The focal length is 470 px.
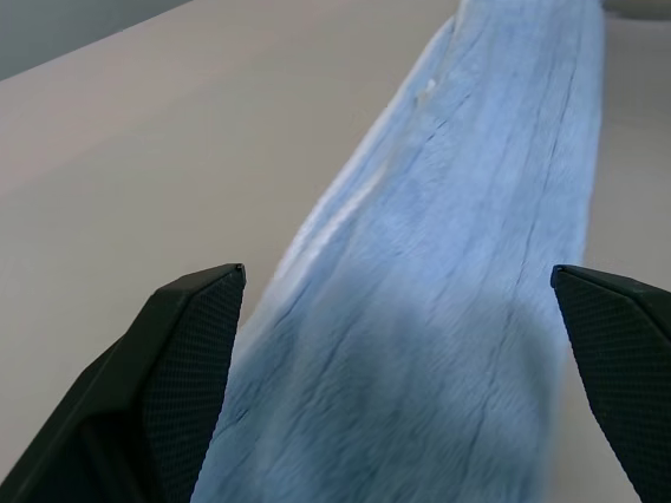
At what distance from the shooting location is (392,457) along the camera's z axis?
4.10 inches

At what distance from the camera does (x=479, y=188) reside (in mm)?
171

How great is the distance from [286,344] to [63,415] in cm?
7.1

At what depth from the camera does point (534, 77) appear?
0.739ft

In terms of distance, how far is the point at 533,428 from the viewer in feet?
0.350

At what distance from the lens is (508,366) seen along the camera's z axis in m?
0.117

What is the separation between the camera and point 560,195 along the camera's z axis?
0.167 metres

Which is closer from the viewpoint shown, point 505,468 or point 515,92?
point 505,468

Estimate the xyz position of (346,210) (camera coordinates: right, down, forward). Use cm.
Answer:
(0.4, -1.5, 17.1)

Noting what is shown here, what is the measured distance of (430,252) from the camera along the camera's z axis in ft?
0.486

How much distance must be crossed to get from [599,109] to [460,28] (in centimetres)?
10.1

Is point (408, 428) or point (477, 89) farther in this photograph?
point (477, 89)

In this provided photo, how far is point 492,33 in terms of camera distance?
0.257 m

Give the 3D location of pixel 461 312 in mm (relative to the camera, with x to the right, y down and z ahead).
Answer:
(35, 17, 130)

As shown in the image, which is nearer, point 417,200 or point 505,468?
point 505,468

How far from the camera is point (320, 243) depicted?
158 millimetres

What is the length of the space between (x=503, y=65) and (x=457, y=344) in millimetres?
173

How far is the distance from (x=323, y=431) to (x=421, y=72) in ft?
0.678

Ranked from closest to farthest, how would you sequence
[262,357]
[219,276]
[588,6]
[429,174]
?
[219,276]
[262,357]
[429,174]
[588,6]

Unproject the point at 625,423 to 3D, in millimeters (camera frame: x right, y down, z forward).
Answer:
(48, 29, 76)

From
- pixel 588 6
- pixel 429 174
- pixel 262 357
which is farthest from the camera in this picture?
pixel 588 6

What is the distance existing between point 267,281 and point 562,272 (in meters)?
0.090

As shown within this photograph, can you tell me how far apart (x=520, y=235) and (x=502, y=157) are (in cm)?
4.4
